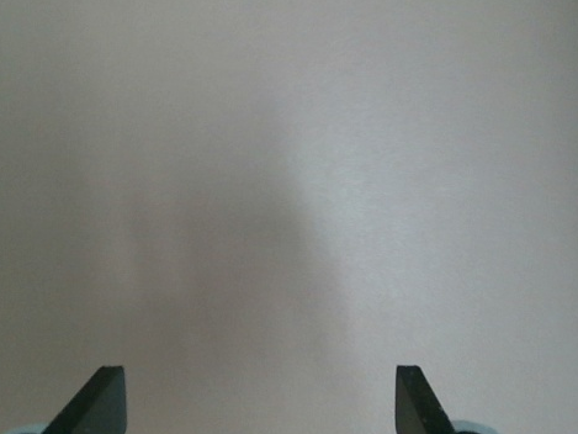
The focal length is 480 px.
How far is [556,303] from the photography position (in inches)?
13.32

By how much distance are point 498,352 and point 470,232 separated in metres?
0.087

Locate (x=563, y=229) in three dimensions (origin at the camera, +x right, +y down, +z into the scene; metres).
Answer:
(0.196, 0.009, 0.338)

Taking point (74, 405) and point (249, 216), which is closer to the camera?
point (74, 405)

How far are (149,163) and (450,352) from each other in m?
0.254

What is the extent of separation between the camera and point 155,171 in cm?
34.6

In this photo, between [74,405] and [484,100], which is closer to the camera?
[74,405]

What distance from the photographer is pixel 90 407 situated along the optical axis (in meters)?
0.129

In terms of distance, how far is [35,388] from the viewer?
35.0cm

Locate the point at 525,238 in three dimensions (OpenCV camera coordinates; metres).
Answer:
(0.168, 0.015, 0.339)

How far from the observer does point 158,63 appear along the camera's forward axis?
346 mm

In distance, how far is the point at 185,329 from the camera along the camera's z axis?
34.7 centimetres

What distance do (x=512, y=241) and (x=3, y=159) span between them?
1.230 feet

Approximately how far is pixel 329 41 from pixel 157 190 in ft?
0.544

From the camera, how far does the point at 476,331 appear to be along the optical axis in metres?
0.340

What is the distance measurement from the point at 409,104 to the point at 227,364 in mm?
228

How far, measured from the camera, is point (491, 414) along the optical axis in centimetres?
34.0

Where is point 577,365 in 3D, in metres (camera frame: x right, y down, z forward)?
(0.203, 0.104, 0.338)

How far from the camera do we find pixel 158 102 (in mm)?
346

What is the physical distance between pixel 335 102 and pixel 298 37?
0.182ft
